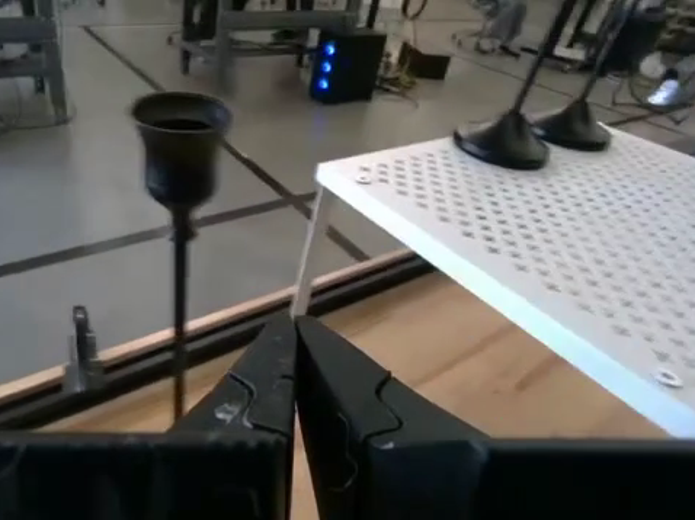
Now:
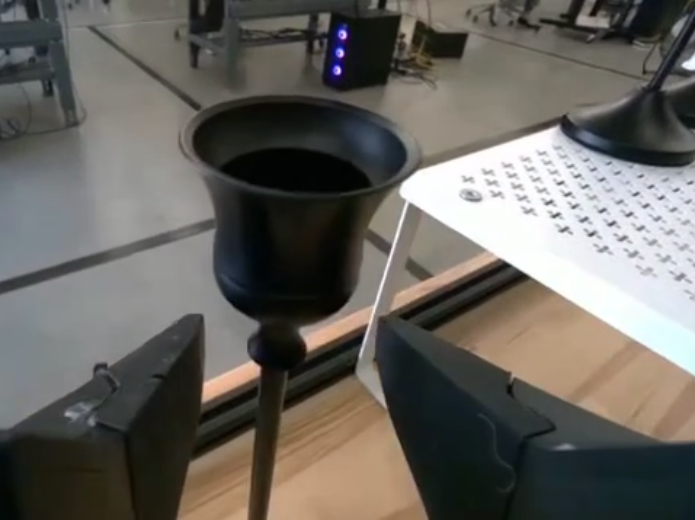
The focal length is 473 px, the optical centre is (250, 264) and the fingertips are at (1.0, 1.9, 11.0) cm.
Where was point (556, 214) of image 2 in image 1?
[423, 196]
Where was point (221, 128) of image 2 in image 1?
[152, 104]
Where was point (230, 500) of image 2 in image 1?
[151, 423]
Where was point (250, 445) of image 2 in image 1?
[170, 387]
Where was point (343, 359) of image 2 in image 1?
[266, 320]
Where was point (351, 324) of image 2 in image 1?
[275, 295]
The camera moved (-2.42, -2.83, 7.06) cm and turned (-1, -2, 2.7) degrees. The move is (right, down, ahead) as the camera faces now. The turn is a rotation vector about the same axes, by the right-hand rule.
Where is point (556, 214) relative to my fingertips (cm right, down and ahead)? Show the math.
Match in image 1: (423, 196)
Lens distortion: small
Without the rotation = (423, 196) rotated by (1, 2, -2.7) degrees = (439, 178)
Shift in x = 439 − 556 = -117 px
Pixels from centre = 439 − 250 = 189 px
Depth = (focal length × move right − pixels from centre × move ahead) / shift = (473 × (-2.42) − 189 × 7.06) / (-117) = (-1144.66 − 1334.34) / (-117) = -2479 / (-117) = 21.2 cm
Right of the camera ≈ 13.9 cm
Down from the camera ≈ -2.3 cm
Offset = (right, down, depth) − fingertips = (13.9, -2.3, 21.2) − (1.0, 1.9, 11.0) = (12.9, -4.2, 10.2) cm
Between the fingers? no
